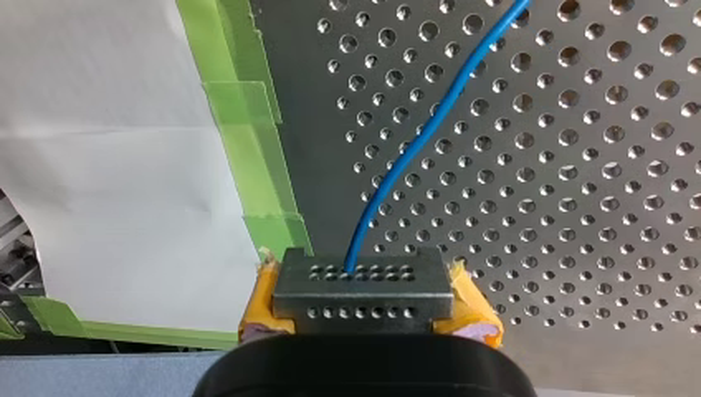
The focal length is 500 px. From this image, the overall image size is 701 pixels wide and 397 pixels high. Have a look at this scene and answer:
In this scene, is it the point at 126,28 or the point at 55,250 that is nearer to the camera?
the point at 126,28

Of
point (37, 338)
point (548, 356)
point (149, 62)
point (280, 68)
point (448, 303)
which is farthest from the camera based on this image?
point (37, 338)

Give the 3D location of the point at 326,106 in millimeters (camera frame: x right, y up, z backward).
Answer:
(-14, 59, -275)

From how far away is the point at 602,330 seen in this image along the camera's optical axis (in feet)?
1.035

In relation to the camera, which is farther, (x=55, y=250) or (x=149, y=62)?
(x=55, y=250)

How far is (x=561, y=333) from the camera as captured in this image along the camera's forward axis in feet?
1.071

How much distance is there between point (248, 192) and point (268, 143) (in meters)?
0.044

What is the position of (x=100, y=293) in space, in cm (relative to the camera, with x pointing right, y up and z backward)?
(-23.6, -7.6, -46.7)

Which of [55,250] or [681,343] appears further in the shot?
[55,250]

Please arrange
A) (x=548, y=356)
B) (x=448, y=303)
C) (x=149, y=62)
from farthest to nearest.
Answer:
(x=548, y=356)
(x=149, y=62)
(x=448, y=303)

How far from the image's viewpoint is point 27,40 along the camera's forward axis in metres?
0.325

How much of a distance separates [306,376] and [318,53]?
0.204m

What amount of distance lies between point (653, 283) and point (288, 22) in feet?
0.811

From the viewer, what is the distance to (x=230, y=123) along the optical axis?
30.0 centimetres

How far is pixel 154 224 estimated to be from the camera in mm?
381

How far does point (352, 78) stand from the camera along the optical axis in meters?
0.262

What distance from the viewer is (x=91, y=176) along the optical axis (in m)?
0.380

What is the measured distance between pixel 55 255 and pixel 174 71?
26.9 centimetres

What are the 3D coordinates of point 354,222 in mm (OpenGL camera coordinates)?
(1, -6, -319)

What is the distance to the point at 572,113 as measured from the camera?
24.1 cm

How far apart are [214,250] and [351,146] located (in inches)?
6.02

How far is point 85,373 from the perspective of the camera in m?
0.490

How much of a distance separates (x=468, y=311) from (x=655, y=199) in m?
0.186
